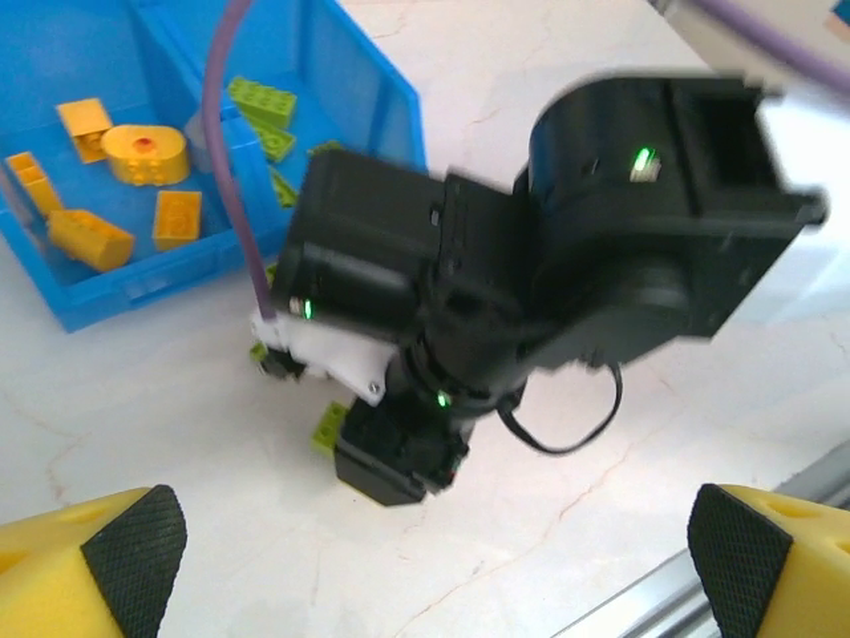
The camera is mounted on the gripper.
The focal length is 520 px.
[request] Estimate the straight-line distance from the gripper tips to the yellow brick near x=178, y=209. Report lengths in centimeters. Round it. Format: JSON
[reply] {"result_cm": 41}
